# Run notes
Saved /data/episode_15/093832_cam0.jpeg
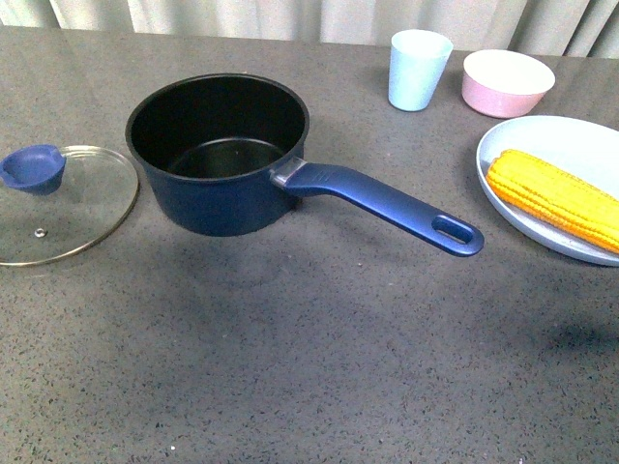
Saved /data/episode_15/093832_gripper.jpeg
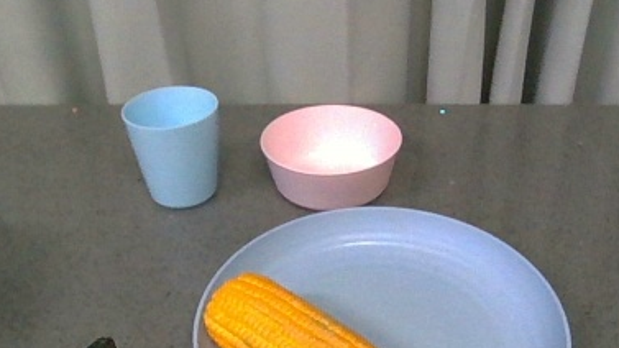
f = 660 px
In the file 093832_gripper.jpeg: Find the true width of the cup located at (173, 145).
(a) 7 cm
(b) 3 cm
(a)
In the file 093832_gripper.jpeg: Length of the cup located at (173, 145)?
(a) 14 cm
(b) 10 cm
(b)
